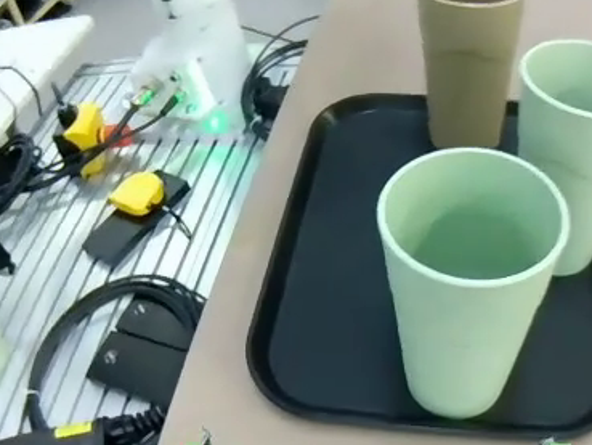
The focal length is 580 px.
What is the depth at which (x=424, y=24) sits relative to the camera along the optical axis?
16.76 inches

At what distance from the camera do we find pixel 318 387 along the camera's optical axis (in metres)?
0.37

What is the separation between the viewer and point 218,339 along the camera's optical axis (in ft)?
1.36

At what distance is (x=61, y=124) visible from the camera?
2.541ft

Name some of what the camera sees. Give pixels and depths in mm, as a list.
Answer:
- tray (328, 354): 390 mm

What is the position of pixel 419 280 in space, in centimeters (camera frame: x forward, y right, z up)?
(23.7, 5.1, -2.4)

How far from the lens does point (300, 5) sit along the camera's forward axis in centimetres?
263.8

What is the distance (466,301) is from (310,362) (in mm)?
178

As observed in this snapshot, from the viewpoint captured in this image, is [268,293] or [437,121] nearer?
[268,293]

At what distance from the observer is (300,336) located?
0.40 meters

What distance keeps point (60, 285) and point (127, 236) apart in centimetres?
10.5

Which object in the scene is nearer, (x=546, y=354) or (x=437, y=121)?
(x=546, y=354)

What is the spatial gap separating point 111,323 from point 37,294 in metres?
0.13

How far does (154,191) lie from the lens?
2.345ft

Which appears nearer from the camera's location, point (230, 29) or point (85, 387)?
point (85, 387)

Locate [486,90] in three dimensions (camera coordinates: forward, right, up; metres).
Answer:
(0.442, 0.150, 0.109)

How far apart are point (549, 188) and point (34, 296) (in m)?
0.63

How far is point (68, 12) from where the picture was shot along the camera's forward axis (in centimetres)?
314.2
